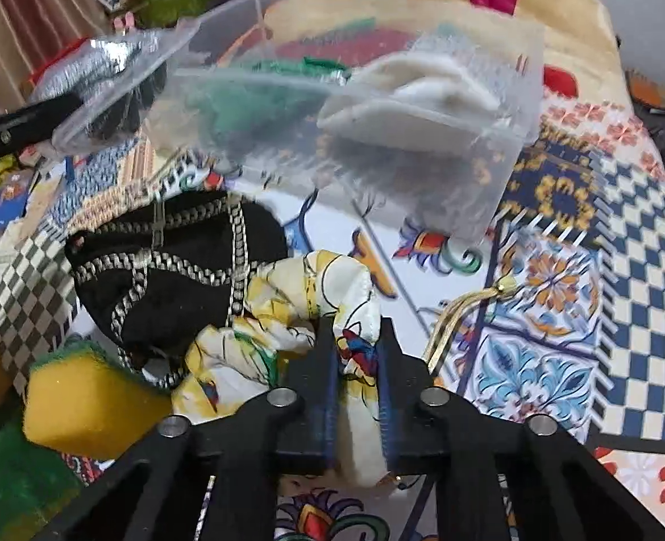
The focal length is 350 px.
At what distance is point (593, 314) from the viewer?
141 mm

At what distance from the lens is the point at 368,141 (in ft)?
0.48

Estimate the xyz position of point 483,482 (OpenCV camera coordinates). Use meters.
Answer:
(0.027, 0.040, 0.052)

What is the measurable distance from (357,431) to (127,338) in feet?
0.32

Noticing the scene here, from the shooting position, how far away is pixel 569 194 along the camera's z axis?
179 mm

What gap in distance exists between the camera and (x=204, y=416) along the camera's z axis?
0.334 feet

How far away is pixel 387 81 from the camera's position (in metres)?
0.17

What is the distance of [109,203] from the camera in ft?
0.73

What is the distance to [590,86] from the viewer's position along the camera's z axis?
348 mm

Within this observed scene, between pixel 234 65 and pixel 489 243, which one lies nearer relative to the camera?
pixel 489 243

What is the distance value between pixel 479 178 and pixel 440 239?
0.05 meters

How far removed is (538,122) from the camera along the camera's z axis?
10.9cm

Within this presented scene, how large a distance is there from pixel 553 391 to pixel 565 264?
0.229 feet

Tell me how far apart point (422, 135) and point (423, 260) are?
0.06 meters

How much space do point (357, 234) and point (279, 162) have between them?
0.06 metres

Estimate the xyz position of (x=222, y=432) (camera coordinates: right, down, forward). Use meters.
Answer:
(-0.025, 0.037, 0.071)

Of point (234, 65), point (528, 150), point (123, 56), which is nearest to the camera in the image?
point (123, 56)

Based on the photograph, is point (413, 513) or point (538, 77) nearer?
point (413, 513)

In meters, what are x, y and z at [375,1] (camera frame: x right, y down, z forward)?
(0.032, -0.212, 0.217)

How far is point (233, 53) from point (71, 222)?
0.20 m

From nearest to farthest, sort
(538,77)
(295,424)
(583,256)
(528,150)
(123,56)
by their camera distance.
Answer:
(295,424), (123,56), (538,77), (583,256), (528,150)

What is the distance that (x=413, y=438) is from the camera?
0.07 metres

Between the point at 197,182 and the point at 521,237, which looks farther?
the point at 197,182
